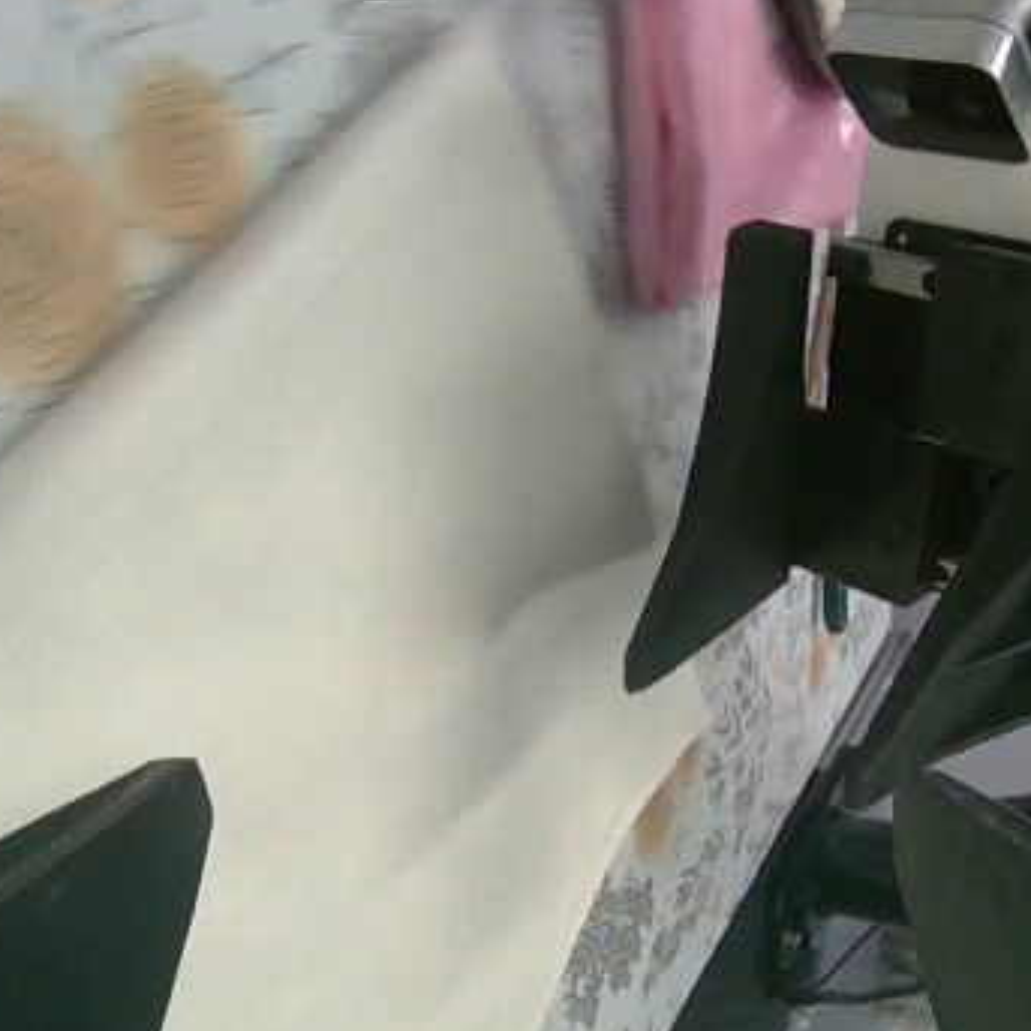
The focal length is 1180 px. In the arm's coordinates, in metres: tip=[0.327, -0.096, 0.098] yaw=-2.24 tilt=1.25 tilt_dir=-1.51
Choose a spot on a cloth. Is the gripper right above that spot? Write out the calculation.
Cloth: at (323, 554)
Spot straight below the gripper: (27, 714)
Error right in the image ~ 0.077 m
Error up in the image ~ 0.017 m
Image right, in the arm's axes = (cos(yaw), sin(yaw)) = (cos(-2.24), sin(-2.24)) = (-0.620, -0.784)
Image up, in the arm's axes = (-sin(yaw), cos(yaw)) = (0.784, -0.620)
Move = error right * image right + error up * image up = 0.077 * (-0.620, -0.784) + 0.017 * (0.784, -0.620) = (-0.034, -0.071) m
Goal = tip + move = (0.327, -0.096) + (-0.034, -0.071) = (0.293, -0.167) m
Distance to move = sqrt((-0.034)**2 + (-0.071)**2) = 0.079 m
Lined up (within 0.02 m)? 0.079 >= 0.02, so no
